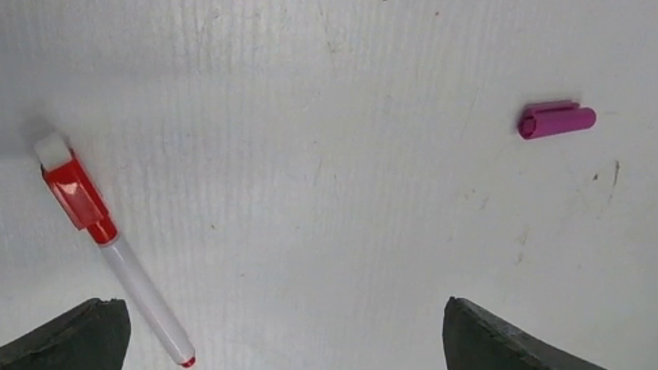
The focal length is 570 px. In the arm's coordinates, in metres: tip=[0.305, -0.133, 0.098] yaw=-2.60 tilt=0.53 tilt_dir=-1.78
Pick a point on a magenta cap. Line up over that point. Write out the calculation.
Magenta cap: at (551, 117)
Going straight down, the gripper lands at: (203, 178)
Gap right in the image ≈ 0.167 m
Gap up in the image ≈ 0.006 m
Image right, in the arm's axes = (cos(yaw), sin(yaw)) = (cos(-2.60), sin(-2.60)) = (-0.857, -0.516)
Image up, in the arm's axes = (-sin(yaw), cos(yaw)) = (0.516, -0.857)
Move = gap right × image right + gap up × image up = 0.167 × (-0.857, -0.516) + 0.006 × (0.516, -0.857) = (-0.140, -0.091) m
Target = tip + move = (0.305, -0.133) + (-0.140, -0.091) = (0.165, -0.224) m
Distance to move = √((-0.140)² + (-0.091)²) = 0.167 m
Lined up before the move (within 0.02 m)? 0.167 ≥ 0.02, so no
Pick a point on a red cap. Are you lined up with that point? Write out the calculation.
Red cap: at (68, 181)
Going straight down, the gripper lands at: (203, 178)
Gap right in the image ≈ -0.047 m
Gap up in the image ≈ 0.012 m
Image right, in the arm's axes = (cos(yaw), sin(yaw)) = (cos(-2.60), sin(-2.60)) = (-0.857, -0.516)
Image up, in the arm's axes = (-sin(yaw), cos(yaw)) = (0.516, -0.857)
Move = gap right × image right + gap up × image up = -0.047 × (-0.857, -0.516) + 0.012 × (0.516, -0.857) = (0.046, 0.014) m
Target = tip + move = (0.305, -0.133) + (0.046, 0.014) = (0.351, -0.119) m
Distance to move = √(0.046² + 0.014²) = 0.048 m
Lined up (within 0.02 m)? 0.048 ≥ 0.02, so no
